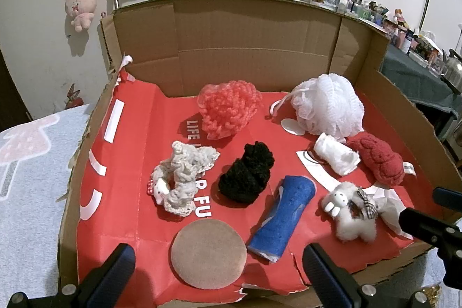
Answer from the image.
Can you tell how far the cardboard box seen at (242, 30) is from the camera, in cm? 20.1 cm
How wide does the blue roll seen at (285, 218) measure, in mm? 23 mm
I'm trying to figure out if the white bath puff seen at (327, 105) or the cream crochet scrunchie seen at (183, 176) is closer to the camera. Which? the cream crochet scrunchie
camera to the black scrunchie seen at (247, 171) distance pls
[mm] 161 mm
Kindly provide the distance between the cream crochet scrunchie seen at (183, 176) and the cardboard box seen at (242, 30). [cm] 19.1 cm
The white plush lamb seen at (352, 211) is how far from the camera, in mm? 163 mm
